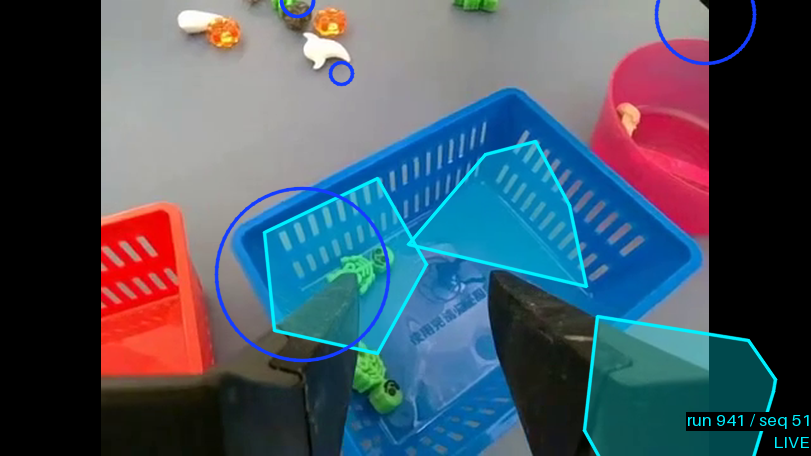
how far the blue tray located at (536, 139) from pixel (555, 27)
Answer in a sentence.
The vector from the blue tray located at (536, 139) to pixel (555, 27) has a length of 0.175 meters.
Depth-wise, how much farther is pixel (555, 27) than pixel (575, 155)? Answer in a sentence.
The range offset of pixel (555, 27) beyond pixel (575, 155) is 0.136 meters.
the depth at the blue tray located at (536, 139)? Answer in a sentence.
Looking through the camera, the blue tray located at (536, 139) is about 0.204 meters away.
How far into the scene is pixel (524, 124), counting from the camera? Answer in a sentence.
Relative to the camera, pixel (524, 124) sits at a depth of 0.206 meters.
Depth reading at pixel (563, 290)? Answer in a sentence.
The distance between the camera and pixel (563, 290) comes out to 0.214 meters.
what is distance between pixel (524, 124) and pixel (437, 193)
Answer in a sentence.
From pixel (524, 124) to pixel (437, 193) it is 0.056 meters.
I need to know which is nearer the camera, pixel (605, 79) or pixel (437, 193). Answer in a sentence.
Of pixel (605, 79) and pixel (437, 193), nearest the camera position is pixel (437, 193).
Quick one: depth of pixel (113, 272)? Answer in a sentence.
From the viewpoint of this photo, pixel (113, 272) is 0.172 meters away.
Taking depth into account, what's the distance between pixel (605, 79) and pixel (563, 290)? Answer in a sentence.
Measured point to point, pixel (605, 79) and pixel (563, 290) are 0.173 meters apart.
